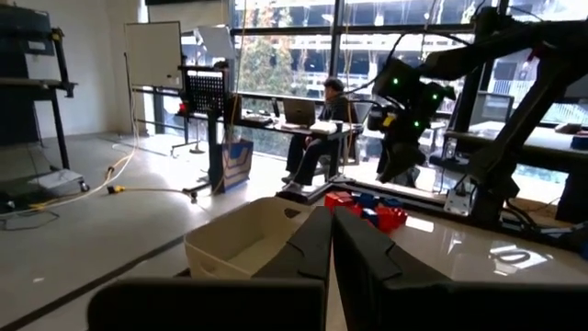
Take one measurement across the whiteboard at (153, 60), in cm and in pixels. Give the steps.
Physical size ≈ 75.7 cm
Opposite edges: (152, 23), (155, 86)
Size in the image = √((155 - 152)² + (86 - 23)²) = 63 px
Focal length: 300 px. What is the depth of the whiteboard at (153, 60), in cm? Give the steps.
Depth = focal length × physical size / size in the image = 300 × 75.7 / 63 = 360.5 cm
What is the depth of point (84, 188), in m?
2.829
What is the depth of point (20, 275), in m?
1.643
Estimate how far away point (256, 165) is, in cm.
367.7
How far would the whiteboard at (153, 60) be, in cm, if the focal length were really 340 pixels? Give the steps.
Depth = focal length × physical size / size in the image = 340 × 75.7 / 63 = 408.5 cm
